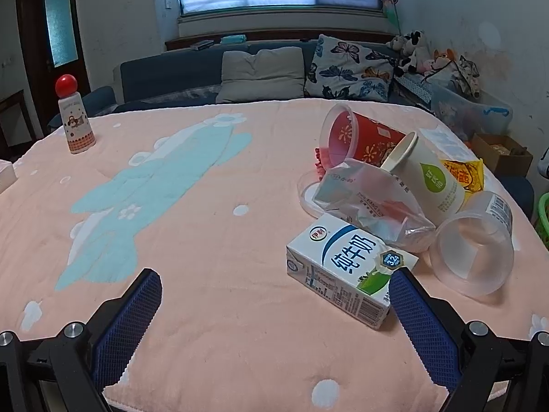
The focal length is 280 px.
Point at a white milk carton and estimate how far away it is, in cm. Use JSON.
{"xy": [342, 269], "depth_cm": 22.3}
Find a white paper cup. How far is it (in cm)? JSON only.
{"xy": [425, 173], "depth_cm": 23.3}
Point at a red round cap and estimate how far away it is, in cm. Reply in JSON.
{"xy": [66, 85], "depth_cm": 48.1}
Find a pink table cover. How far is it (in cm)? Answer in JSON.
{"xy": [205, 237], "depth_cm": 32.5}
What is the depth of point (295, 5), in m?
2.310
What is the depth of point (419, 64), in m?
1.605
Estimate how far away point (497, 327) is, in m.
0.186
